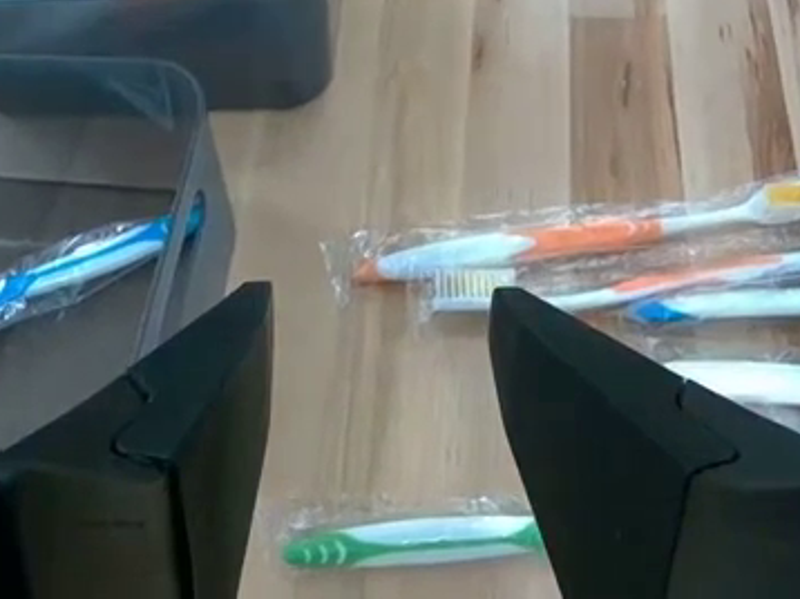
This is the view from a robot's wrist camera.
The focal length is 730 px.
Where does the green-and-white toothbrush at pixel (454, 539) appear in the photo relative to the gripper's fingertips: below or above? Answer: below
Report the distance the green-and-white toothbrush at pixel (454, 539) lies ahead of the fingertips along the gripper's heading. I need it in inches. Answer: 3.5 in
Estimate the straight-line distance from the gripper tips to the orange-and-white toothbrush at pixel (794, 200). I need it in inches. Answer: 9.2 in
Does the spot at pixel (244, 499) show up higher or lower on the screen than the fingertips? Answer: lower
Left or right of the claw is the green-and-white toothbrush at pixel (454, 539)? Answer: right
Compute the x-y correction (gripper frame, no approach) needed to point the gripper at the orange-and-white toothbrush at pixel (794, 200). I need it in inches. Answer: right 6.5 in, down 1.4 in
